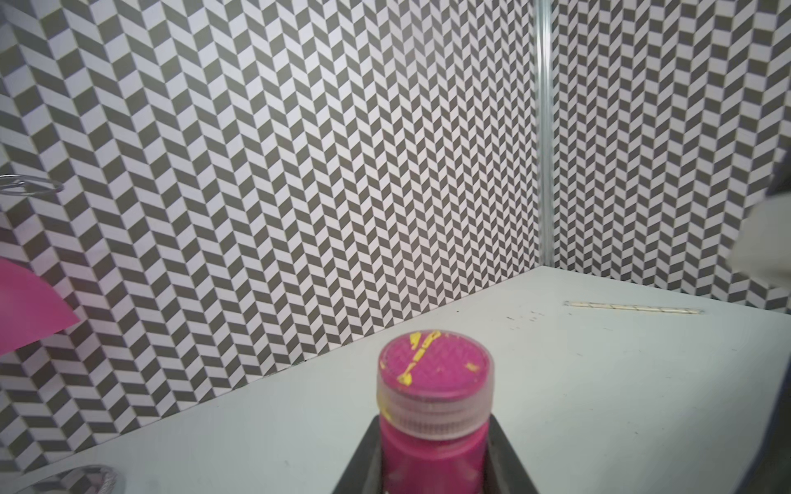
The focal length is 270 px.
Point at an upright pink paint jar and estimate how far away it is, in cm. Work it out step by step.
Location: (431, 459)
Endpoints: (380, 412), (490, 412)
Apparent size = 490 - 380 = 110 px
True size ≈ 2.9 cm
Depth = focal length × true size / apparent size = 270 × 2.9 / 110 = 7.1 cm
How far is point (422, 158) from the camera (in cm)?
59.7
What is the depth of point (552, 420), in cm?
32.1
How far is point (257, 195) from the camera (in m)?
0.464
